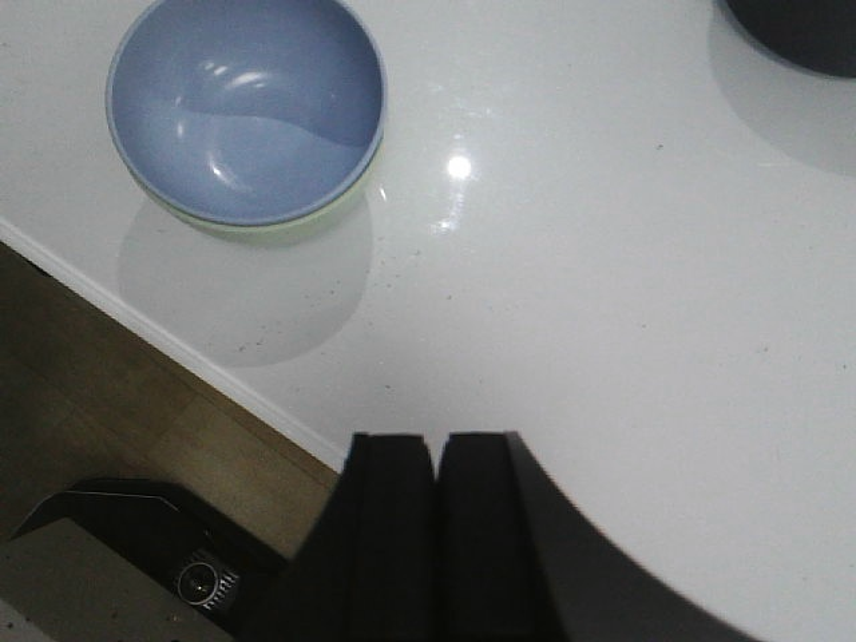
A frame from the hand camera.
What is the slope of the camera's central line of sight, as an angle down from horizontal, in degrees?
roughly 70 deg
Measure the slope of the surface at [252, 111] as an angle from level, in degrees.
roughly 20 deg
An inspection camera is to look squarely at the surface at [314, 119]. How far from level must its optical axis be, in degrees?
roughly 62 deg
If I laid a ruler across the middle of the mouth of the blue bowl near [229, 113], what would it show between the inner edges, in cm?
roughly 12.7cm
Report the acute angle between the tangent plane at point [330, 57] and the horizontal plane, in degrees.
roughly 69 deg
